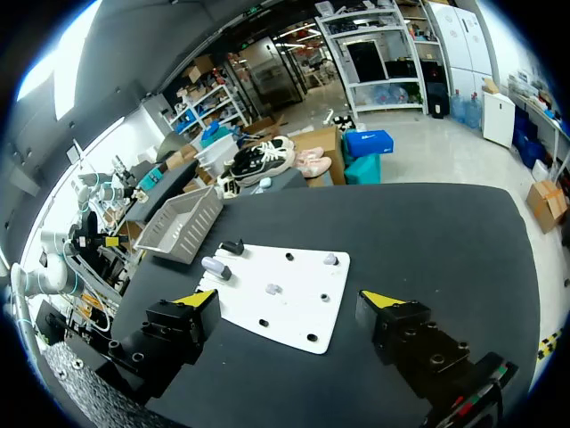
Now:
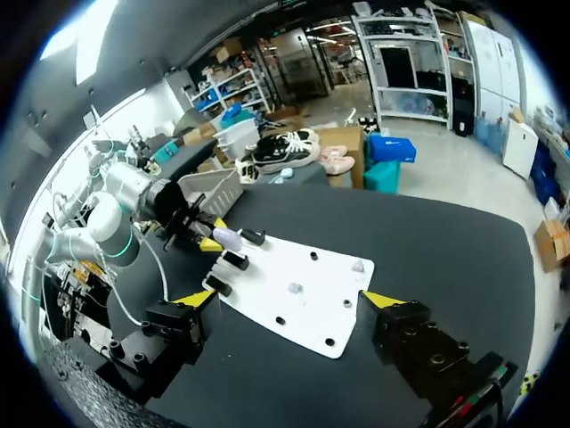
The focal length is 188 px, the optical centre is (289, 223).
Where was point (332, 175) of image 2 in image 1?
[310, 178]
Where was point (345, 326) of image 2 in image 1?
[325, 321]
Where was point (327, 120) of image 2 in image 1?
[304, 125]
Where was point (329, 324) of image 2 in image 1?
[309, 320]
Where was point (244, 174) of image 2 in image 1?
[226, 190]
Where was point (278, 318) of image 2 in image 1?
[261, 321]
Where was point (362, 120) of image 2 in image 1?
[337, 119]
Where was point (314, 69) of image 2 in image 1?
[286, 76]
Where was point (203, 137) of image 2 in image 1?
[185, 159]
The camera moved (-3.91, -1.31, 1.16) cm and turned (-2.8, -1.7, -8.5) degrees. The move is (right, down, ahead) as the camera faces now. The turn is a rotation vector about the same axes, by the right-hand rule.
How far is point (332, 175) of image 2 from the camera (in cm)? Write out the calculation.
Same point in image 1: (310, 178)
Lens distortion: small
With the camera's turn undone = (310, 178) rotated by (2.8, 1.7, 8.5) degrees = (323, 172)
Disparity in x = 323 - 332 = -9 px, too small to triangulate
Estimated depth ~ 87.8 cm
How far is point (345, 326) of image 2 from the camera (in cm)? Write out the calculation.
Same point in image 1: (325, 321)
Lens distortion: too large to triangulate
Estimated depth ~ 22.2 cm
